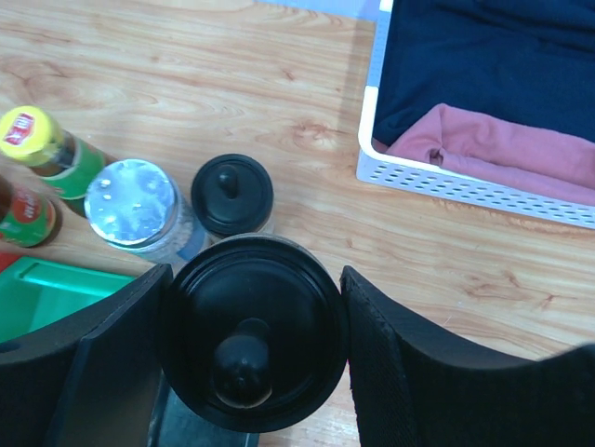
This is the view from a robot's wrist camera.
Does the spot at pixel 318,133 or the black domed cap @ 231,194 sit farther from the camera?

spot at pixel 318,133

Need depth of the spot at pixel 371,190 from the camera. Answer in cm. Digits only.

41

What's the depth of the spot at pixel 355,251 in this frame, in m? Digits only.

0.40

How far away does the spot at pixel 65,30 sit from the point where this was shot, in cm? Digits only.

43

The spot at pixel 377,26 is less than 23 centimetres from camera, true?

no

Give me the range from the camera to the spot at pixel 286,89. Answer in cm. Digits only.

43

